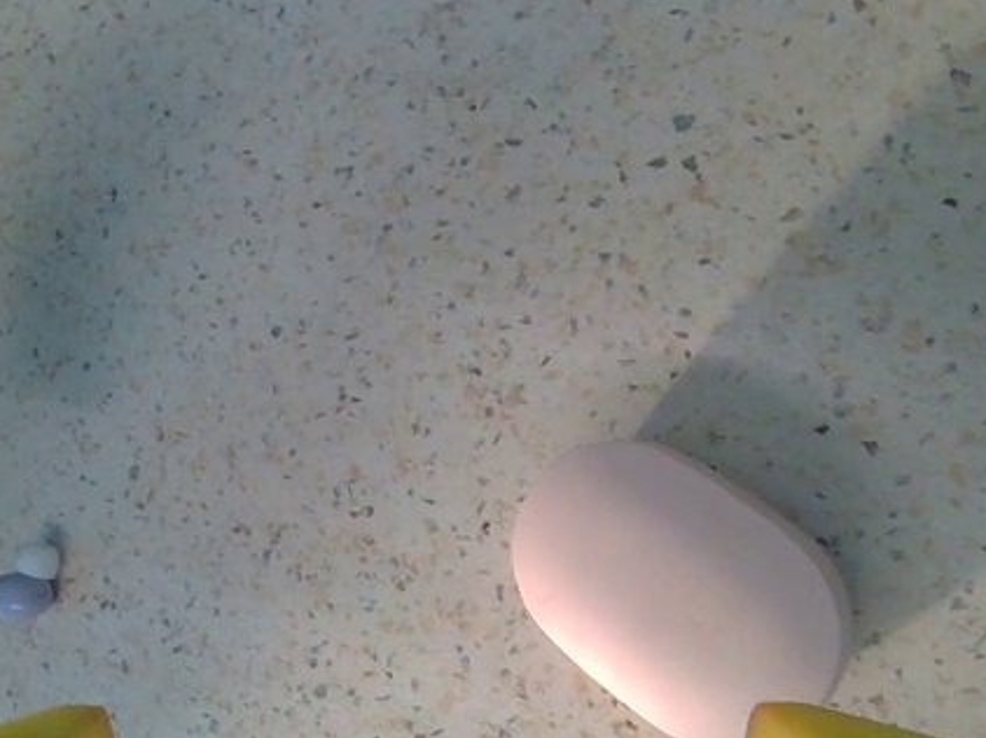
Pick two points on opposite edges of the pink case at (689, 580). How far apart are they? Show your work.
Actual size ~ 4.1 cm
Endpoints: (606, 687), (754, 497)
Size in pixels = sqrt((754 - 606)**2 + (687 - 497)**2) = 241 px
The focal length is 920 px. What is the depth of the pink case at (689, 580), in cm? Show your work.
Distance = focal length * actual size / size in pixels = 920 * 4.1 / 241 = 15.7 cm
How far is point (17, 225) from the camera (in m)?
0.298
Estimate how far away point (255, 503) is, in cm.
23.4
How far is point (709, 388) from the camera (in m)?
0.176
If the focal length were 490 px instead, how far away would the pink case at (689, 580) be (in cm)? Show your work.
Distance = focal length * actual size / size in pixels = 490 * 4.1 / 241 = 8.3 cm
